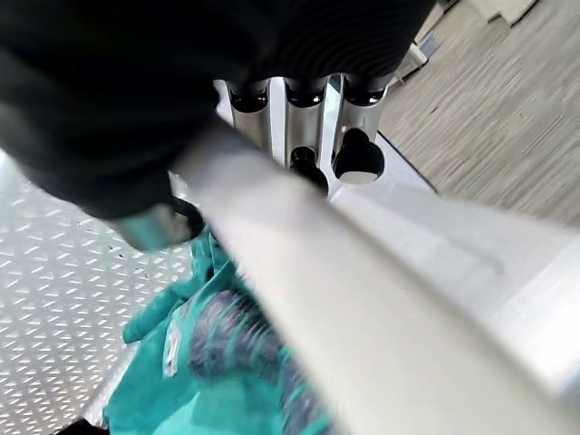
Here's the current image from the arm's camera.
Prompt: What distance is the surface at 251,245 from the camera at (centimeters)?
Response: around 6.9 cm

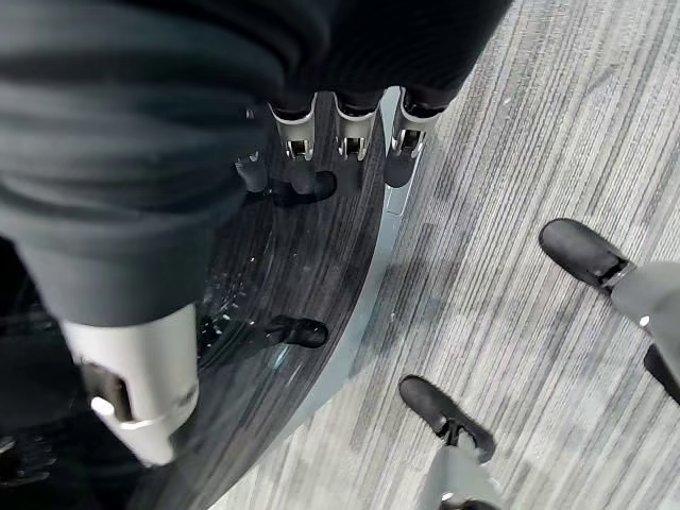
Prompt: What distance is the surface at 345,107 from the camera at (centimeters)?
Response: around 11.2 cm

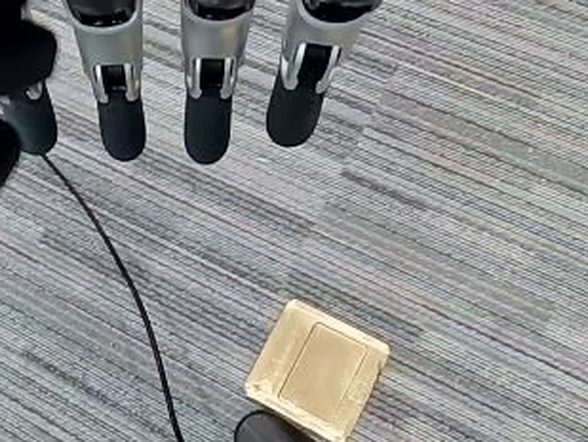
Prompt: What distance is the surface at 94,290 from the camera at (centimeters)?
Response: around 58.5 cm

